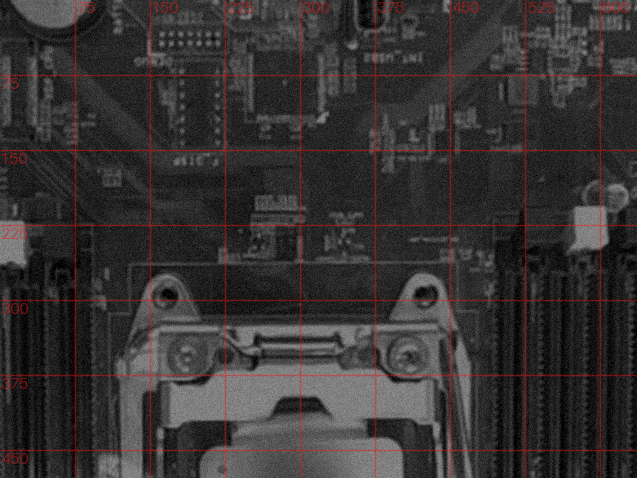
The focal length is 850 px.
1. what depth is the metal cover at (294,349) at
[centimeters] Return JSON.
{"estimate_cm": 17.7}
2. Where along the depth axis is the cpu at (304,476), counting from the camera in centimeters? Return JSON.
{"estimate_cm": 17.5}
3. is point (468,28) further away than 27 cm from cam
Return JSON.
{"estimate": false}
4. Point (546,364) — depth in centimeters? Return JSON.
{"estimate_cm": 18.6}
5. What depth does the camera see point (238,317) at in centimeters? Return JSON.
{"estimate_cm": 18.0}
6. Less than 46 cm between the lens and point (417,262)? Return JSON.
{"estimate": true}
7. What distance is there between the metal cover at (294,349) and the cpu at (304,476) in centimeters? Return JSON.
{"estimate_cm": 2.6}
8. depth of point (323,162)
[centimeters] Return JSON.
{"estimate_cm": 18.2}
